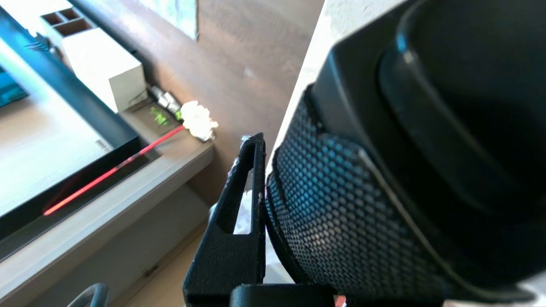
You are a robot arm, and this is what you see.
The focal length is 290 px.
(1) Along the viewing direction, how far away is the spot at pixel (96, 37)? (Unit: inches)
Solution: Close to 92.0 in.
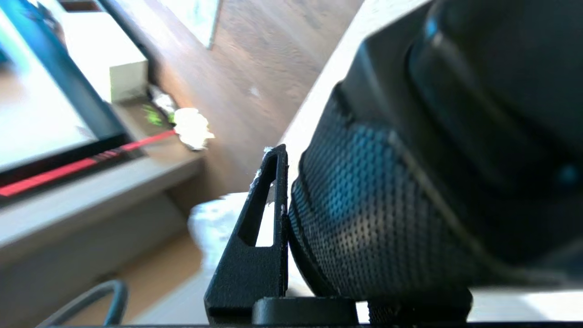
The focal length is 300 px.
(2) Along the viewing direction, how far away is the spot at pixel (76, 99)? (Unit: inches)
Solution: Close to 91.4 in.
